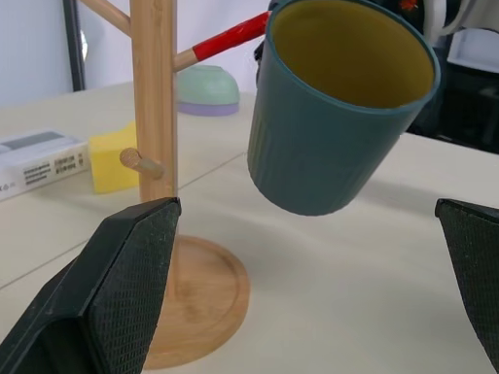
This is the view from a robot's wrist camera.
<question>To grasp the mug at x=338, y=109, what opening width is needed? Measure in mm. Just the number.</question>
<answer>77</answer>
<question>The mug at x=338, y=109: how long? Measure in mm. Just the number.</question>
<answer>121</answer>
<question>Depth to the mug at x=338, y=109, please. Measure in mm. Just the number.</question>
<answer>159</answer>
